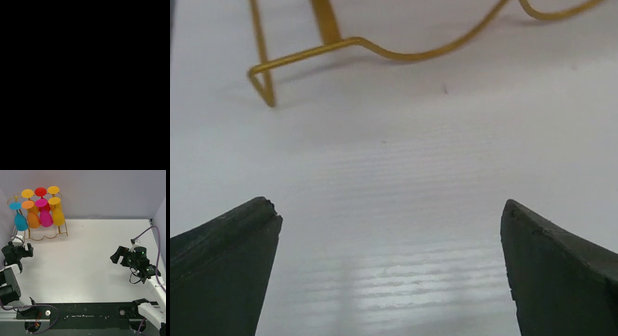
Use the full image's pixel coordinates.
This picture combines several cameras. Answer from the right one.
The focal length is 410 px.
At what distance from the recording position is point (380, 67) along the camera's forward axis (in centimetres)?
28.6

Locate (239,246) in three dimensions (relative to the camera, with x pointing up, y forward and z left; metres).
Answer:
(-0.022, 0.116, 0.044)

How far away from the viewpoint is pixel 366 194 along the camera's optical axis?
0.254 m

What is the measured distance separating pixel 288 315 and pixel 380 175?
9.8 cm

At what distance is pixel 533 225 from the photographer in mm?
112

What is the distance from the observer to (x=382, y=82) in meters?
0.281

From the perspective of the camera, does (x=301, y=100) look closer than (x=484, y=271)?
No

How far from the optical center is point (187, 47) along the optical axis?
303 millimetres

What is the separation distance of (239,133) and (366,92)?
0.296 feet

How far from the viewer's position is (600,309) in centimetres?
7.2

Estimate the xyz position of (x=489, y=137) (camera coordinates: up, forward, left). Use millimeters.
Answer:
(20, 262, -62)

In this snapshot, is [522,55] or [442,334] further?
[522,55]

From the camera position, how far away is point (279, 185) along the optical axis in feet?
0.851

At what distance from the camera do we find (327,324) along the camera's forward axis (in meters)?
0.229

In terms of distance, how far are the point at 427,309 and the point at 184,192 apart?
17.0 centimetres

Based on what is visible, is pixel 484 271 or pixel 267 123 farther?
pixel 267 123

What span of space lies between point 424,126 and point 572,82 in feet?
0.347

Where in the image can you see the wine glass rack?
(410, 54)
